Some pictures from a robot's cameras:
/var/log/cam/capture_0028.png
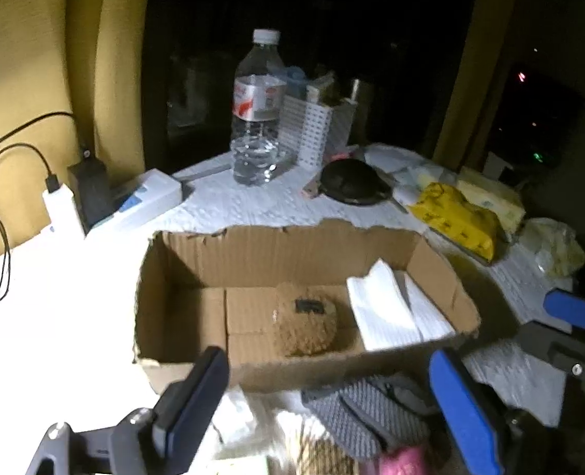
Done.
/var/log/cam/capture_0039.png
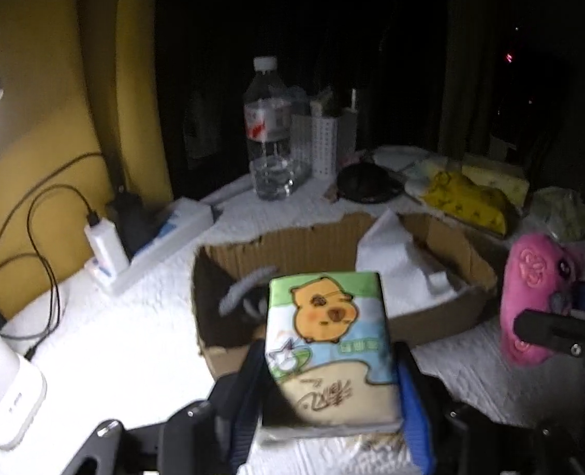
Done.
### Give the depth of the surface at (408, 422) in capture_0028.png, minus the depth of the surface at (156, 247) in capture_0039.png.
-20.8 cm.

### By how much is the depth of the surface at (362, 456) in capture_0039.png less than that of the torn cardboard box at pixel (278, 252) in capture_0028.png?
12.2 cm.

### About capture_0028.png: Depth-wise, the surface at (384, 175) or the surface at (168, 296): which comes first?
The surface at (168, 296).

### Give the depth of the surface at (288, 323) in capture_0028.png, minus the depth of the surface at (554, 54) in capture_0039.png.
-91.1 cm.

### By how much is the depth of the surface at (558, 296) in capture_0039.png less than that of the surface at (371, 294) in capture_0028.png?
18.0 cm.

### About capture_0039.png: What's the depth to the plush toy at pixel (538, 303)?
12.5 cm.

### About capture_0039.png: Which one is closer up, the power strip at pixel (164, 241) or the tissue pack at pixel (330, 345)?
The tissue pack.

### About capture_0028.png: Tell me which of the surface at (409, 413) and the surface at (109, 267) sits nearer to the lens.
The surface at (409, 413).

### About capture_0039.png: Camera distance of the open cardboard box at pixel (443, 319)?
24.3 cm.

